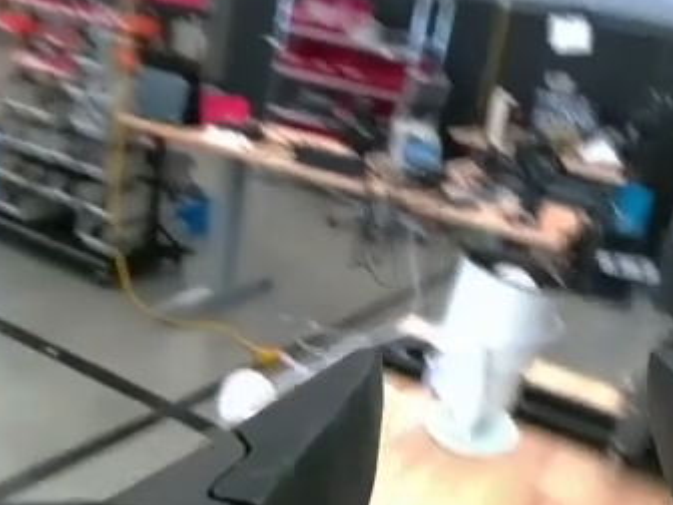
Between the spot at pixel (419,481) and the spot at pixel (227,373), the nearer to the camera turns out to be the spot at pixel (419,481).
In terms of distance to the camera, between the spot at pixel (95,311) and the spot at pixel (521,393) the larger belongs to the spot at pixel (95,311).
The distance of the spot at pixel (543,313) from the spot at pixel (95,311) is about 8 ft.
In camera coordinates, the spot at pixel (123,295) has a depth of 10 ft.
Between the spot at pixel (543,313) and the spot at pixel (97,321), the greater distance from the camera belongs to the spot at pixel (97,321).
